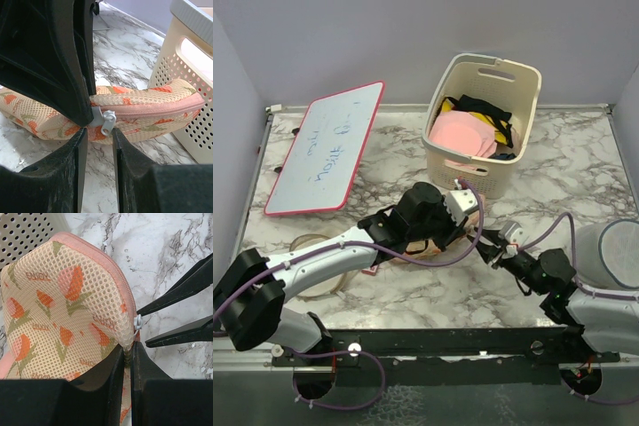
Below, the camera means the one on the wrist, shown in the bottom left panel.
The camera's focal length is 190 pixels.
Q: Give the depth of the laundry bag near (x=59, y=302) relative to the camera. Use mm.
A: Roughly 159mm from the viewpoint.
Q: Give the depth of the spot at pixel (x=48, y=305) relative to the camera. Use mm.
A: Roughly 172mm from the viewpoint.
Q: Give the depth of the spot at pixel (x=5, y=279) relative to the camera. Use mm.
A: Roughly 179mm from the viewpoint.
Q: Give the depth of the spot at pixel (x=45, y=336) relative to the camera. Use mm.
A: Roughly 199mm from the viewpoint.
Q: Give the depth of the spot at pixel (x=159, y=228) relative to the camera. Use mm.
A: Roughly 318mm from the viewpoint.
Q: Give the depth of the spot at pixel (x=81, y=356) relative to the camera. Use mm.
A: Roughly 183mm from the viewpoint.
